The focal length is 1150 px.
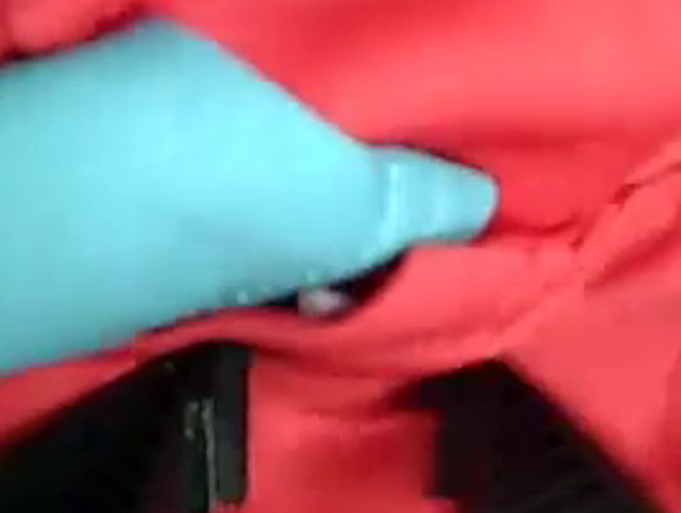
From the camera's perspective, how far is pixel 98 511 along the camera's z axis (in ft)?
0.33

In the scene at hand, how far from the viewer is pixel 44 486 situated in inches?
4.08

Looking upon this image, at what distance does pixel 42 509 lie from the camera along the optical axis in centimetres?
10.0

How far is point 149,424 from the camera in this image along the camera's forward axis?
0.11 m
